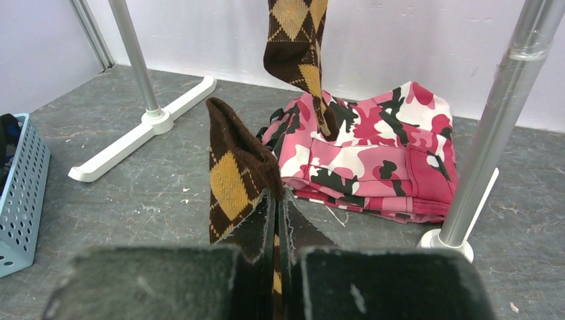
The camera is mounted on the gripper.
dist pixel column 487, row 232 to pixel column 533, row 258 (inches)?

2.0 in

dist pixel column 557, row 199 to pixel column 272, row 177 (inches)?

19.5 in

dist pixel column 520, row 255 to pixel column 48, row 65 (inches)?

41.9 in

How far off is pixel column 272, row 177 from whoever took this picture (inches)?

5.3 in

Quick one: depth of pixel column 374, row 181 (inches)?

16.4 in

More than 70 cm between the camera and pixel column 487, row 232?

No

